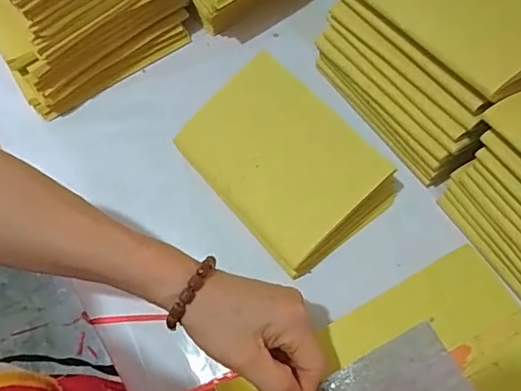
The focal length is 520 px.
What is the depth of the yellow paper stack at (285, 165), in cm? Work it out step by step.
Endpoints: (220, 89), (354, 234)
True size ≈ 16.6 cm
Apparent size = √((354 − 220)² + (234 − 89)²) = 197 px
Depth = focal length × true size ÷ apparent size = 520 × 16.6 ÷ 197 = 43.8 cm
